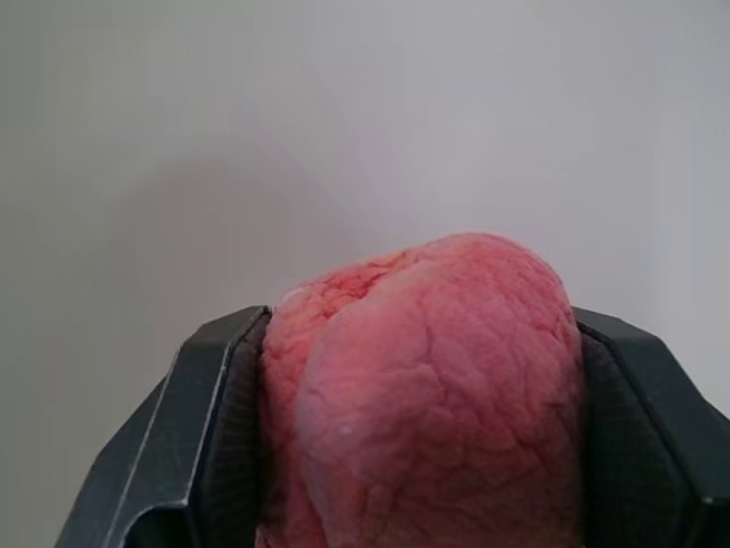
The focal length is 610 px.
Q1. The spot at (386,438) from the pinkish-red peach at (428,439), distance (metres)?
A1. ~0.004 meters

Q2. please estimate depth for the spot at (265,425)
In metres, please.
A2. ~0.076 meters

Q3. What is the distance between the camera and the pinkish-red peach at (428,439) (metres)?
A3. ~0.065 meters

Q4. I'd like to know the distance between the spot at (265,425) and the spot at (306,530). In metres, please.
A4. ~0.014 meters

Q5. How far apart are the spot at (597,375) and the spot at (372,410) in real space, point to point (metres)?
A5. ~0.029 meters

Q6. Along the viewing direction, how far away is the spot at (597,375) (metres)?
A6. ~0.074 meters

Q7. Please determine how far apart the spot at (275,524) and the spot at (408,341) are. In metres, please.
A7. ~0.030 meters

